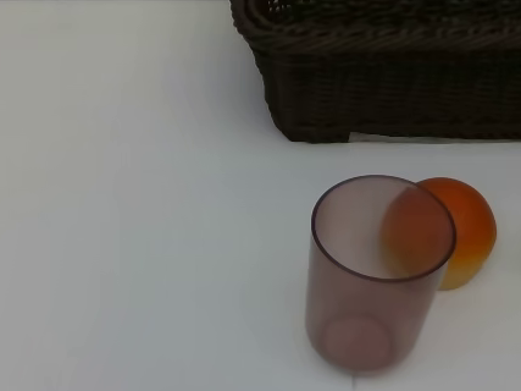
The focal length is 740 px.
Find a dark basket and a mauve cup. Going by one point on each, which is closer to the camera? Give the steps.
Dark basket: pixel (505, 67), depth: about 46.1 cm
Mauve cup: pixel (383, 233), depth: about 40.6 cm
Comparison: 40.6 < 46.1
Closer to the camera: mauve cup
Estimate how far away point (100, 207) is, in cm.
50.5
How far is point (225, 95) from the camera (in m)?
0.567
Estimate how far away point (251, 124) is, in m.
0.549
